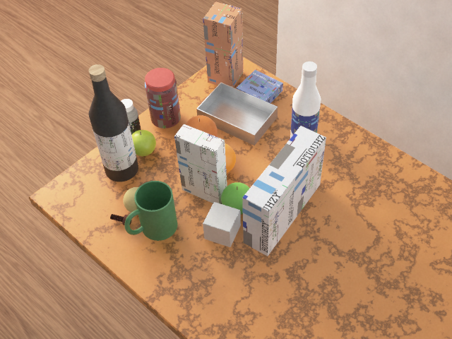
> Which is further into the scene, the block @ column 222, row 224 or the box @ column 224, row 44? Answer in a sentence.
Comparing the block @ column 222, row 224 with the box @ column 224, row 44, the object at greater depth is the box.
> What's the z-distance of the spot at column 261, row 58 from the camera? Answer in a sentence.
Seen from the camera, the spot at column 261, row 58 lies at a depth of 3.06 m.
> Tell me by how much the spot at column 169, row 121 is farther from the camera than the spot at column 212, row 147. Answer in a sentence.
Taking the spot at column 212, row 147 as the reference, the spot at column 169, row 121 is farther away by 0.26 m.
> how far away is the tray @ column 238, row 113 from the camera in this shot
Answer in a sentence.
The camera's distance to the tray @ column 238, row 113 comes out to 1.56 m.
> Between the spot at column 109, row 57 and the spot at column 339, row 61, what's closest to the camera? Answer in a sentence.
Of the two, the spot at column 109, row 57 and the spot at column 339, row 61, the one nearest the camera is the spot at column 339, row 61.
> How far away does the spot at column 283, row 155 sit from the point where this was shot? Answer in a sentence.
The distance from the camera to the spot at column 283, row 155 is 1.27 m.
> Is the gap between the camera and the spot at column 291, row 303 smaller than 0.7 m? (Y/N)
N
